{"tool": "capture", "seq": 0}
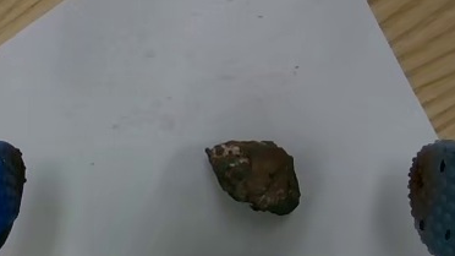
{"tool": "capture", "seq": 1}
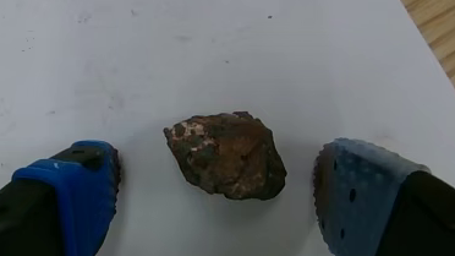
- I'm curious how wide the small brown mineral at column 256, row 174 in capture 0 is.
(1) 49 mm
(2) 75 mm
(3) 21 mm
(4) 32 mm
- (3)
